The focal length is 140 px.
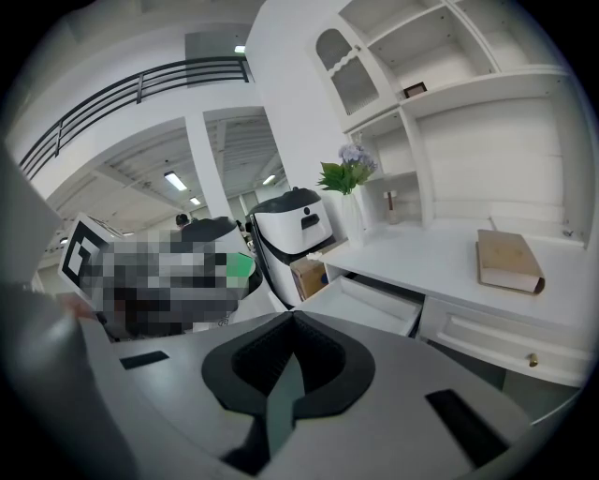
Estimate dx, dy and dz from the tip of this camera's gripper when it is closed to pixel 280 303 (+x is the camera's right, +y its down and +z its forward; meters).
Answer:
(-0.047, 0.139, 0.302)

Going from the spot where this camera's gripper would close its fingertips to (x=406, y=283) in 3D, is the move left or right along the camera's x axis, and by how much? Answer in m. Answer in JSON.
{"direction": "right", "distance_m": 0.263}

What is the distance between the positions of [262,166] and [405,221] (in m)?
4.17

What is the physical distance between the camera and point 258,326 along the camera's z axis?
8.2 cm

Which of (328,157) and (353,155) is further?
(328,157)

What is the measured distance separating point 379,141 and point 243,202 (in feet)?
12.50

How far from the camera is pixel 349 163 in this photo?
1.403ft

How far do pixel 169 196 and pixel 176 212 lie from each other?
27.81 inches

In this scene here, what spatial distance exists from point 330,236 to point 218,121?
1.94 m

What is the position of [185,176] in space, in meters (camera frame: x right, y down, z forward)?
(-2.552, -1.451, 2.565)

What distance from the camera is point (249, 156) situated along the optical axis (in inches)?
116.60

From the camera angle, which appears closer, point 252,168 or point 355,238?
point 355,238

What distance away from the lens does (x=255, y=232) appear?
1071 mm

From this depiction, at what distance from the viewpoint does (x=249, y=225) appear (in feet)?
3.81

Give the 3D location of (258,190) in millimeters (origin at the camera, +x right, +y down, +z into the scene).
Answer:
(-1149, -1459, 3953)

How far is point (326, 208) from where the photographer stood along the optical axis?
4.217 feet

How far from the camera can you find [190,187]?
321.9 cm

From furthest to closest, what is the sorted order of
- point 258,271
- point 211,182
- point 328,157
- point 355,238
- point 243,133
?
point 243,133 → point 211,182 → point 328,157 → point 258,271 → point 355,238

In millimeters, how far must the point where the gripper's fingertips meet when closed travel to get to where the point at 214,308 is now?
72

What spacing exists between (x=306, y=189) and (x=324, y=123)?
546mm

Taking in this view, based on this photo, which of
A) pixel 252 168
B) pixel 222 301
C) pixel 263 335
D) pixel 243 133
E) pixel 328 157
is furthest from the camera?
pixel 252 168

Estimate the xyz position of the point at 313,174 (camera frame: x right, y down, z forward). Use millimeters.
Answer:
(141, -607, 1236)

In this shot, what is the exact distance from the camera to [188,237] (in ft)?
2.03

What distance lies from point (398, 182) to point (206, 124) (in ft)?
6.97

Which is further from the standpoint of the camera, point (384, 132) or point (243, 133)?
point (243, 133)

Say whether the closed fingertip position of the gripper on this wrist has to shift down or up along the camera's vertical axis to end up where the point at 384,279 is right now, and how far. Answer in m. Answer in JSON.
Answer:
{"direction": "down", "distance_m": 0.050}

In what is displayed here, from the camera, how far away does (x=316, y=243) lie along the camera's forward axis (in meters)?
1.00
